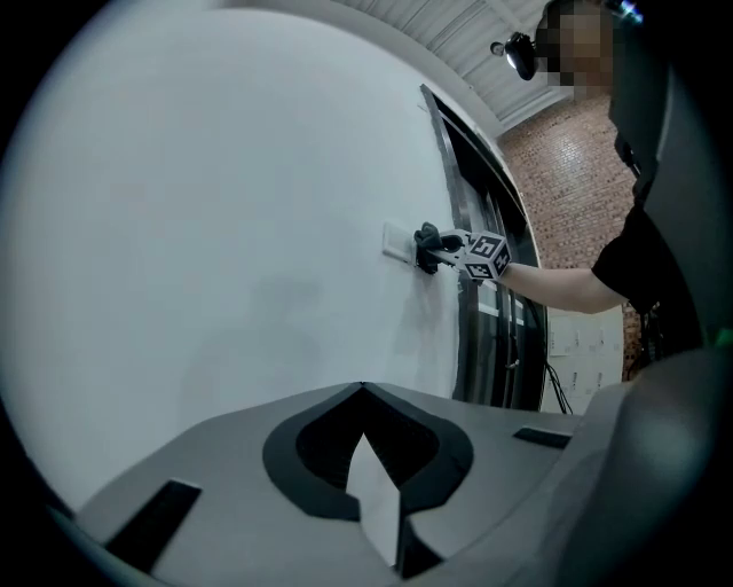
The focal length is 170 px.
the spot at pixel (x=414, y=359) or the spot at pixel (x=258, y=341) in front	The spot at pixel (x=258, y=341).
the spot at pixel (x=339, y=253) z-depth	33.4 centimeters.
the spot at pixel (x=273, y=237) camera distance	27.5 centimeters.
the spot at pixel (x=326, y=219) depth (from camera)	33.3 centimeters.
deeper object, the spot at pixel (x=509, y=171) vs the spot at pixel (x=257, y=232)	The spot at pixel (x=509, y=171).
